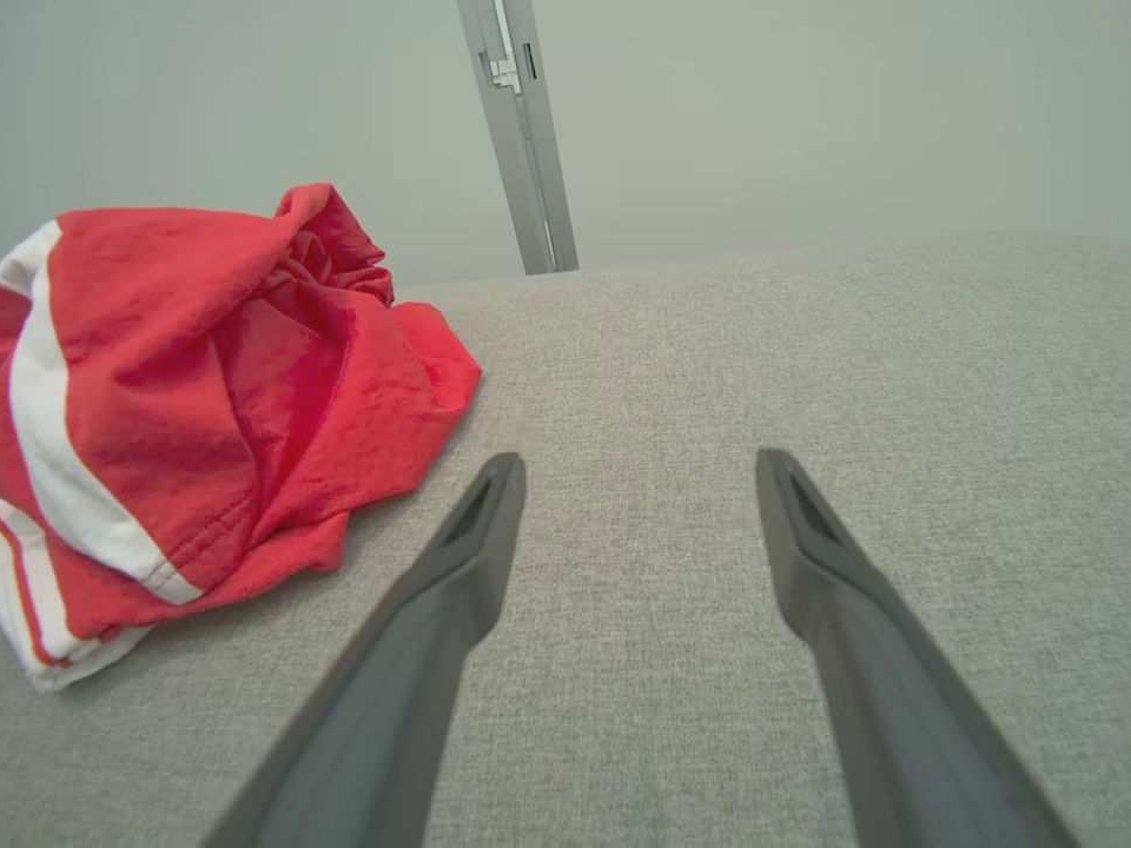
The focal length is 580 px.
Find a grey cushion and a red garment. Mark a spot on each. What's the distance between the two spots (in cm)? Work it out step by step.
Grey cushion: at (1083, 443), depth ~ 23.0 cm
Red garment: at (192, 396), depth ~ 20.0 cm
Difference in the image plane ~ 33.5 cm
Depth difference = 23.0 - 20.0 = 3.0 cm
Distance = sqrt(difference in the image plane**2 + depth difference**2) = sqrt(33.5**2 + 3.0**2) = 33.6 cm
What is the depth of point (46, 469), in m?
0.180
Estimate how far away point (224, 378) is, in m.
0.221
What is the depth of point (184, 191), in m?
0.729
